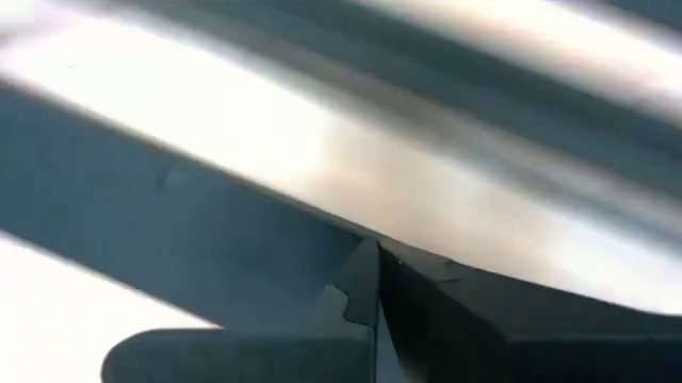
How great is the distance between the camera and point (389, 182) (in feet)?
0.321

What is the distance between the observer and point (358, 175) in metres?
0.097

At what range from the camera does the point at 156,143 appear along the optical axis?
0.341ft

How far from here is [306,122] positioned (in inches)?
3.82

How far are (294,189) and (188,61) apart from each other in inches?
1.85

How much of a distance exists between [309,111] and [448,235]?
0.053m

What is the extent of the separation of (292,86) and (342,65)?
1.5 centimetres

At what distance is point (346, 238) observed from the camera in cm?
10.4

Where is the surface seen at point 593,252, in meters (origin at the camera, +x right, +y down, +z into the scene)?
(0.071, 0.017, 0.097)

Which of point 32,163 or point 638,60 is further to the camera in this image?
point 32,163

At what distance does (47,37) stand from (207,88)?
0.047m

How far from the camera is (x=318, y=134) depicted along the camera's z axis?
0.097m

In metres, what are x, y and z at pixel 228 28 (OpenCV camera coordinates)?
(-0.031, -0.045, 0.094)

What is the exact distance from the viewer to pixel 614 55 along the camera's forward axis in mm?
87

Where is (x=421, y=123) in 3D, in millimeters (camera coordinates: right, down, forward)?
(22, -19, 94)

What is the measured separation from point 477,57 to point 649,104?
46 millimetres

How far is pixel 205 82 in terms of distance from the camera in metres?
0.098

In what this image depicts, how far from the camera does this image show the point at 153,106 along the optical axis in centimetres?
10.0

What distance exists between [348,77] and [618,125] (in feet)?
0.237
